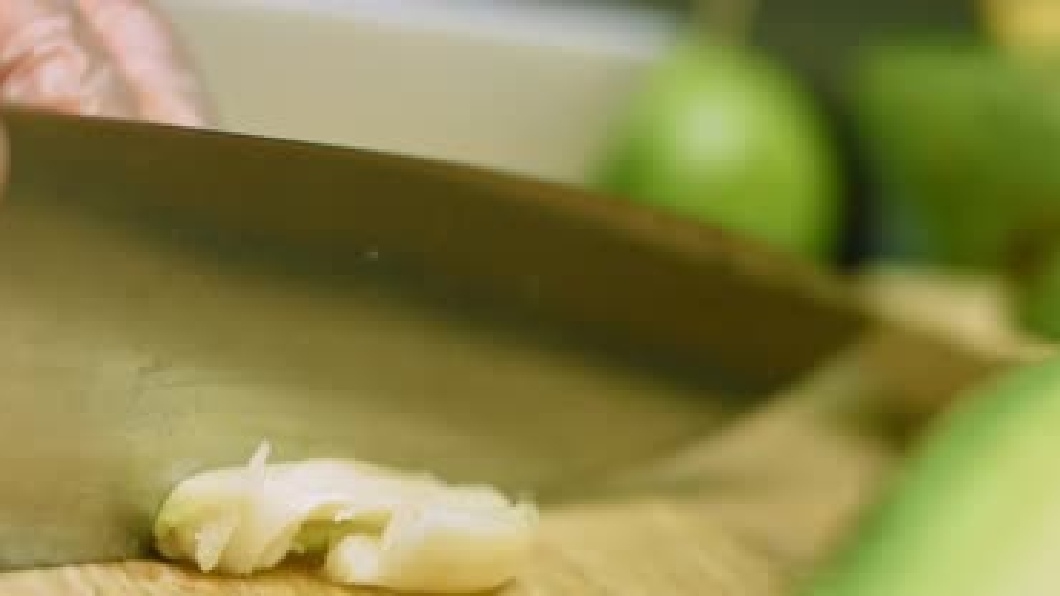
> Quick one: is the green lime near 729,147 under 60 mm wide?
Yep.
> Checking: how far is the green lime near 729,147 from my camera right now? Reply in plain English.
It's roughly 500 mm from the lens.
